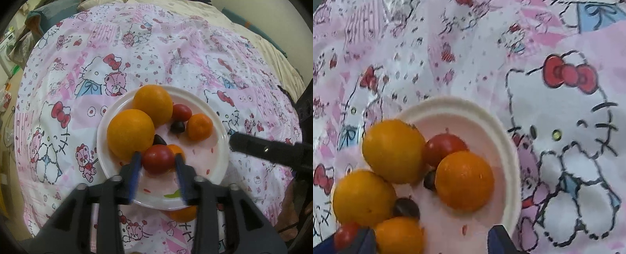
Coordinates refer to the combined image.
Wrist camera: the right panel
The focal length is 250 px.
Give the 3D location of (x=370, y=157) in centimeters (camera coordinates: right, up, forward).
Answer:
(-8.7, -2.5, 20.3)

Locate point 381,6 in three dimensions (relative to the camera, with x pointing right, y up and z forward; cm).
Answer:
(-15.5, 23.8, 41.1)

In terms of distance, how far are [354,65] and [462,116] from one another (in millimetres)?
279

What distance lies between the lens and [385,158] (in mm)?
198

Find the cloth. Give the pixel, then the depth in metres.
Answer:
[619, 182], 0.127 metres

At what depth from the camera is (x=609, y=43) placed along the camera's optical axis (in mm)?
157

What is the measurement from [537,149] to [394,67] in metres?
0.21

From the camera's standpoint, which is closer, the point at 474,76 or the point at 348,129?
the point at 474,76

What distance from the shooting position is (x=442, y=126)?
8.88 inches

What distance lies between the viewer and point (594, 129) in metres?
0.14

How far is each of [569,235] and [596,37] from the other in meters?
0.14

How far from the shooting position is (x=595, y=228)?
12.2 cm

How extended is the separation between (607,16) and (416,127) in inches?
8.12

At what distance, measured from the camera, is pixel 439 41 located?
10.10 inches

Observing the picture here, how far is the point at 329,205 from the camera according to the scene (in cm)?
27.5

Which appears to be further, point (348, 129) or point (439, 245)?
point (348, 129)

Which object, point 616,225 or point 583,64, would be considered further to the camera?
point 583,64

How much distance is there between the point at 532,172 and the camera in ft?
0.53
